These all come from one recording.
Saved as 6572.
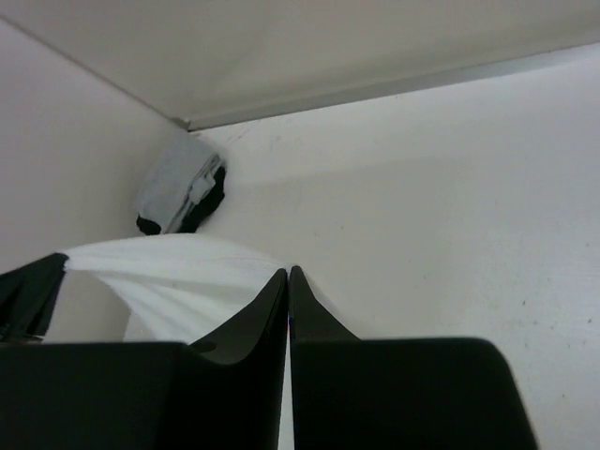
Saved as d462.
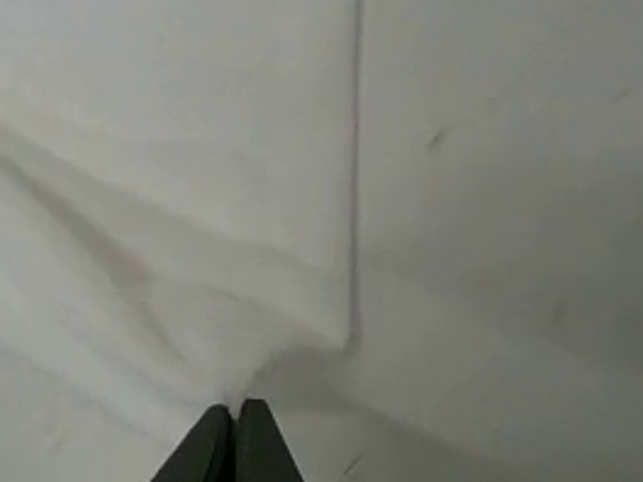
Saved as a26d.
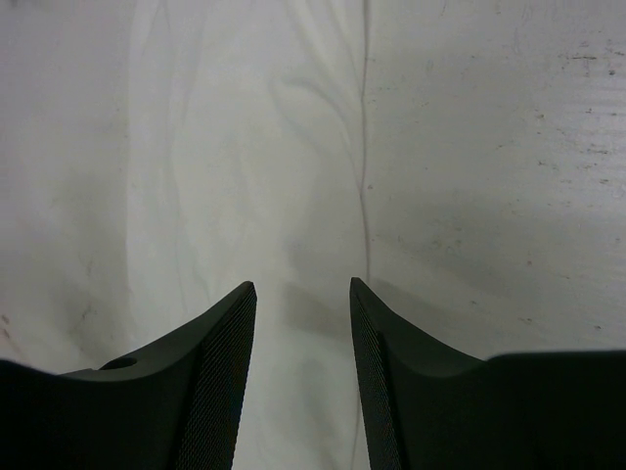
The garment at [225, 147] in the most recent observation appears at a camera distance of 8.6 in.
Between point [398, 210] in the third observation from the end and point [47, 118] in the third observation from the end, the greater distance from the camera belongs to point [47, 118] in the third observation from the end.
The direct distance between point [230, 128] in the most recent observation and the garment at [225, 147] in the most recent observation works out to 0.4 in.
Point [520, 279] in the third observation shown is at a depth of 5.2 in.
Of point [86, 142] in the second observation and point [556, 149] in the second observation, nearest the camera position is point [556, 149] in the second observation.
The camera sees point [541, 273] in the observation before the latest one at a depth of 5.8 in.
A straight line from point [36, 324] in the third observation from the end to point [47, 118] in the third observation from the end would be 19.7 in long.
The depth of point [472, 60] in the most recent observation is 5.4 in.
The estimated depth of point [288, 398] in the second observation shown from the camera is 7.1 in.
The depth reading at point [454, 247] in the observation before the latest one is 6.2 in.
